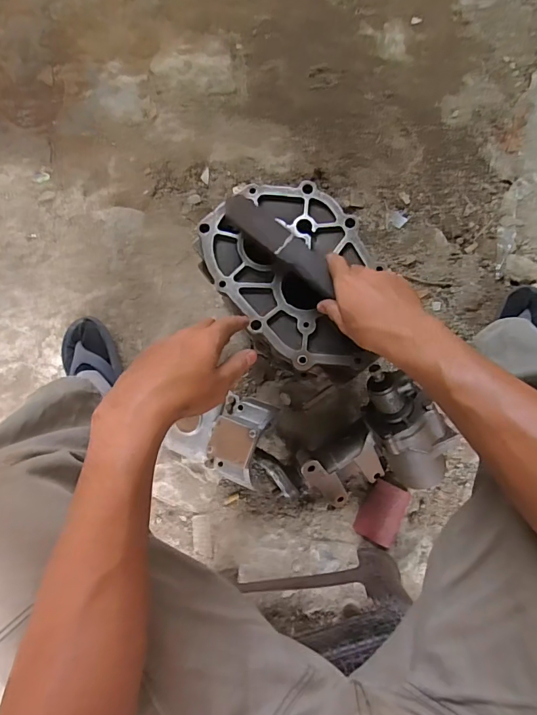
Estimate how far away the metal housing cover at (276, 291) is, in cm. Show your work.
Edges: (304, 181), (303, 372)
Real size ≈ 23.8 cm
Apparent size = √((304 − 303)² + (372 − 181)²) = 191 px
Focal length ≈ 420 px
Depth = focal length × real size ÷ apparent size = 420 × 23.8 ÷ 191 = 52.3 cm
